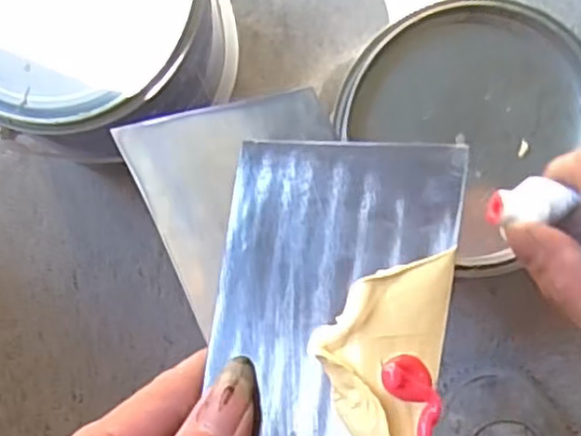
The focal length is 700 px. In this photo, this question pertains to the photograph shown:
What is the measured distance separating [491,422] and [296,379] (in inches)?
10.61

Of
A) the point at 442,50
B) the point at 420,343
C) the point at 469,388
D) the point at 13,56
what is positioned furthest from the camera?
the point at 469,388

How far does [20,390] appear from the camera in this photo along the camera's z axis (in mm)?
497

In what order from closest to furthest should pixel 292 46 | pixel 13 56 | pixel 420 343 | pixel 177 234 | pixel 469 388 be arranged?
pixel 420 343
pixel 177 234
pixel 13 56
pixel 469 388
pixel 292 46

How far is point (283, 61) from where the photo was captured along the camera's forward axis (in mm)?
510

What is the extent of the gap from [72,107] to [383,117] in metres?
0.172

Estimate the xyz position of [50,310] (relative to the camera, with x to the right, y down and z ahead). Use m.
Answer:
(-0.177, 0.068, 0.502)

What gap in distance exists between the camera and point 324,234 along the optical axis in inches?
9.07

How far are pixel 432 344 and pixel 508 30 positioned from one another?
0.261 m

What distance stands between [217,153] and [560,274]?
0.137 m

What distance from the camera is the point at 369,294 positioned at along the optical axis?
0.212 m

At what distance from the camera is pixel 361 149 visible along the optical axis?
0.770 feet

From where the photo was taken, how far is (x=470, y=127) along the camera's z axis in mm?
420

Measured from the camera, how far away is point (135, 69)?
351mm

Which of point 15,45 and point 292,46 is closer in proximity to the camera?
point 15,45

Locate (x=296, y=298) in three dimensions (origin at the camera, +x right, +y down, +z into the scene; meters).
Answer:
(0.001, 0.027, 0.228)

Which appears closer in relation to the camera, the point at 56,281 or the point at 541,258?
the point at 541,258

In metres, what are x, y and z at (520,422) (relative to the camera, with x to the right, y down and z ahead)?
(0.145, 0.131, 0.448)

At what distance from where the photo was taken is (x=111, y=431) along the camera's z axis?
8.74 inches

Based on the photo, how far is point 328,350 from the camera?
0.208 meters

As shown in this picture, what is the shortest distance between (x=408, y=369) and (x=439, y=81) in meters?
0.248

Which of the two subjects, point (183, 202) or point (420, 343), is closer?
point (420, 343)

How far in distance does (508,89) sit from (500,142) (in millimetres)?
30
